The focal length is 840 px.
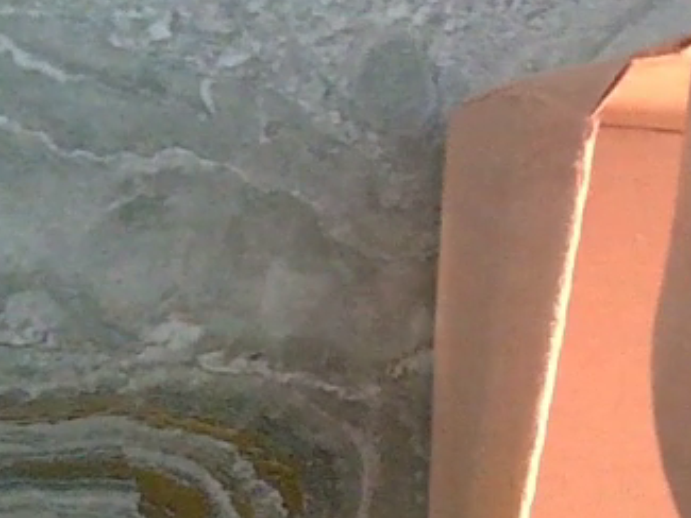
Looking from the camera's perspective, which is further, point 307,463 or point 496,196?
point 307,463

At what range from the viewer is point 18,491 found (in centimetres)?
9.8

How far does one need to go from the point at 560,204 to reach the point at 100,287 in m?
0.053

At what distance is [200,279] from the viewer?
0.330 feet

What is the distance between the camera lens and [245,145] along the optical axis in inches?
3.96

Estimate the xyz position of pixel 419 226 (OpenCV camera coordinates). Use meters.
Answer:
(0.010, -0.004, 0.107)

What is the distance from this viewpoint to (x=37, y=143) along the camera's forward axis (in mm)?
95

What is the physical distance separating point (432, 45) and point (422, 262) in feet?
0.090

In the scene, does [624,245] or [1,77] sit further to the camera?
[624,245]

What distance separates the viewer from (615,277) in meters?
0.114

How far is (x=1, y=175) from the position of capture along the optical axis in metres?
0.094

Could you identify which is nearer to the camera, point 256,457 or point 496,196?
point 496,196

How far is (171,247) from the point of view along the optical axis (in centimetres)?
9.9

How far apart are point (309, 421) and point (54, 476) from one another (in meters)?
0.030

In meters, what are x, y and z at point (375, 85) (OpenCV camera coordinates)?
(0.004, -0.021, 0.104)

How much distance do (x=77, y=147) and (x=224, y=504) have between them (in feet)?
0.149

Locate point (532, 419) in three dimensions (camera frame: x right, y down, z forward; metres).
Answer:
(0.017, 0.015, 0.076)

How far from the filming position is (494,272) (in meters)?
0.081

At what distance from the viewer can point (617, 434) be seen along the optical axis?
116mm

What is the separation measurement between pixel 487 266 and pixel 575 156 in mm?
17
